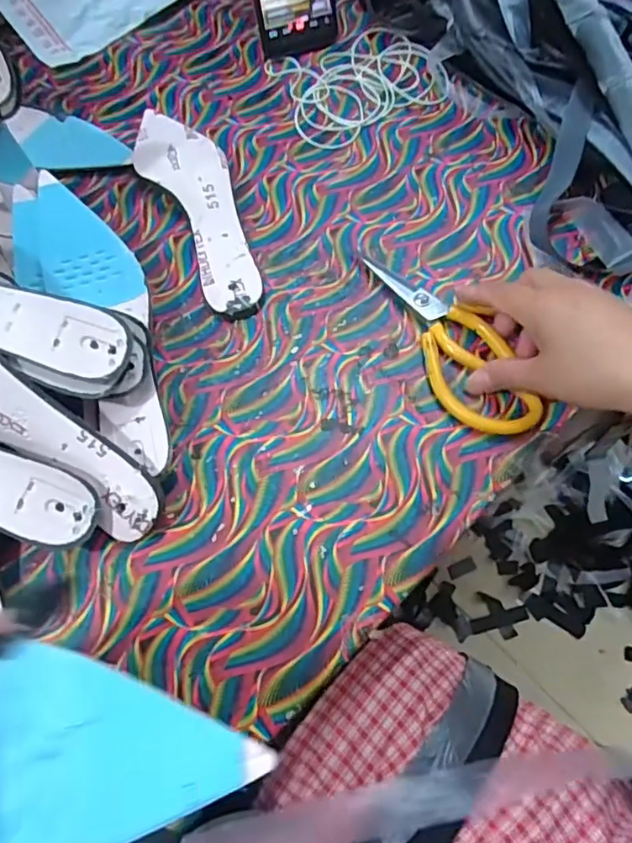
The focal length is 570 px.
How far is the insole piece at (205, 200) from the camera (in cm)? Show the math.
Edges: (149, 110), (257, 307)
True size parallel to the image plane ≈ 18.7 cm
Apparent size = √((257 - 149)² + (307 - 110)²) = 225 px
Distance from the camera = focal length · true size / apparent size = 570 · 18.7 / 225 = 47.4 cm
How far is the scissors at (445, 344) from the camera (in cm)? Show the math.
Edges: (362, 259), (541, 422)
True size parallel to the image plane ≈ 17.8 cm
Apparent size = √((541 - 362)² + (422 - 259)²) = 242 px
Distance from the camera = focal length · true size / apparent size = 570 · 17.8 / 242 = 41.9 cm
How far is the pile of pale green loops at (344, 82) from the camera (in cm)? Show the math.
Edges: (292, 116), (430, 71)
True size parallel to the image plane ≈ 13.9 cm
Apparent size = √((430 - 292)² + (116 - 71)²) = 145 px
Distance from the camera = focal length · true size / apparent size = 570 · 13.9 / 145 = 54.6 cm
